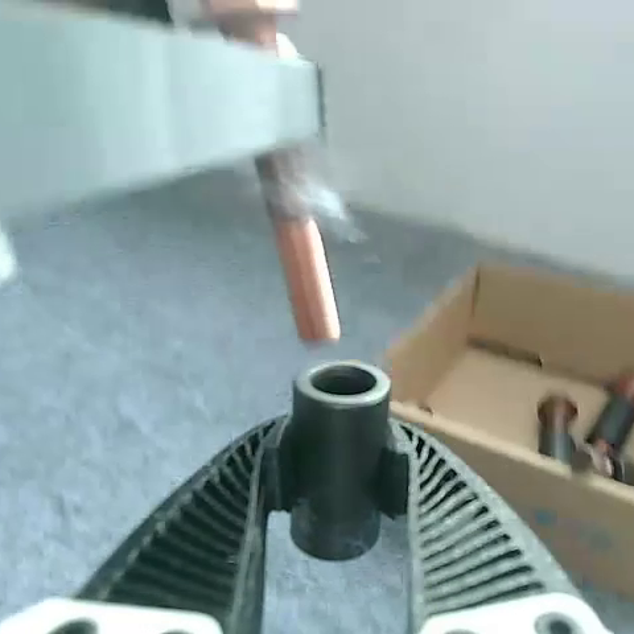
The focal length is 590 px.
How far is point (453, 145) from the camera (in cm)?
52.0
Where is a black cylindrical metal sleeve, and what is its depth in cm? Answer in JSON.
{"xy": [338, 428], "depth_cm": 10.5}
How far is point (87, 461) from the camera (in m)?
0.307
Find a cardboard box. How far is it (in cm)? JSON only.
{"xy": [509, 337], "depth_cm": 37.1}
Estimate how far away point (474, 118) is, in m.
0.497
